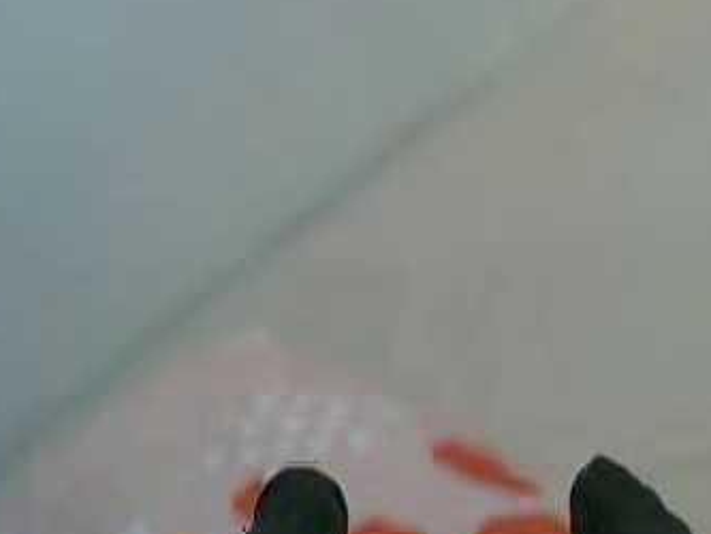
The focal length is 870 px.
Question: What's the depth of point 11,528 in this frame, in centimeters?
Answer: 48.1

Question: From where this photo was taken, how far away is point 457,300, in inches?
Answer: 29.7

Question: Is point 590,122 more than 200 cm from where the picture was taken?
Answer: No

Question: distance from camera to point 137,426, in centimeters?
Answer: 52.2

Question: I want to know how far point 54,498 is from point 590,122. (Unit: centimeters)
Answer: 64.6

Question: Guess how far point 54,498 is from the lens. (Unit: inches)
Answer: 19.2

